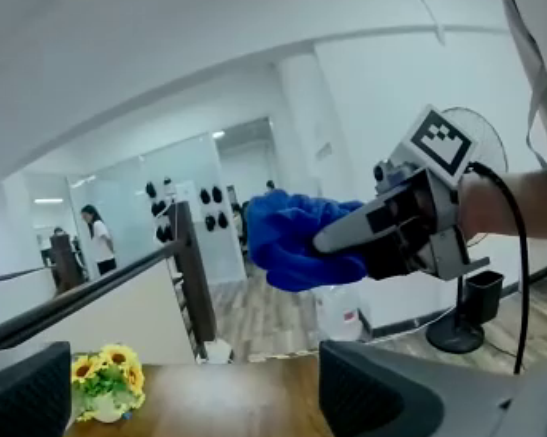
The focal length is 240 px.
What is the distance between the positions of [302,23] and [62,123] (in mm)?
2060

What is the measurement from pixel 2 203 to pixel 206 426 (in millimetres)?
3456

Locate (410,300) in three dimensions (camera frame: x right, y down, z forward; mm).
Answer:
(1058, 594, 1757)

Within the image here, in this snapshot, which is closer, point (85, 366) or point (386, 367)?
point (386, 367)

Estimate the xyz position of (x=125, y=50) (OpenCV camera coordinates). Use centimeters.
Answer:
(-106.4, -137.0, 141.7)

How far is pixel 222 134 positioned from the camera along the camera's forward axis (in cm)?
367.4

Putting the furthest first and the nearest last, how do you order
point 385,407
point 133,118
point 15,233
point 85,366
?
1. point 133,118
2. point 15,233
3. point 85,366
4. point 385,407

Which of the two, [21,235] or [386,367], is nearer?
[386,367]

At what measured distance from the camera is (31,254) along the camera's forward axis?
198.5 centimetres

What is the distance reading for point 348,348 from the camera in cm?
10.1

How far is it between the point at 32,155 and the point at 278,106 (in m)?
3.159

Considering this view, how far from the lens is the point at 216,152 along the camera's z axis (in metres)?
3.438

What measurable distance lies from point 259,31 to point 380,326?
2.289m

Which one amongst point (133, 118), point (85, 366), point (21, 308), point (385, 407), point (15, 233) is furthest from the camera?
point (133, 118)

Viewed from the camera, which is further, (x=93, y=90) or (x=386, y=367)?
(x=93, y=90)

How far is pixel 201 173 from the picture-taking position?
3.446 metres

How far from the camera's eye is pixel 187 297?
150.5 cm

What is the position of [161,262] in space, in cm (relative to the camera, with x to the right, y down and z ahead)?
(-52.9, 21.5, 105.2)

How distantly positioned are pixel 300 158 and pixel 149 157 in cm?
230.2

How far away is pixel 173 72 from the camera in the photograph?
1466mm

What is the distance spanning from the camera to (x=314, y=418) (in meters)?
0.414

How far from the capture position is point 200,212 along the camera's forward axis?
349.9 centimetres

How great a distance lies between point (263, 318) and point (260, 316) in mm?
54
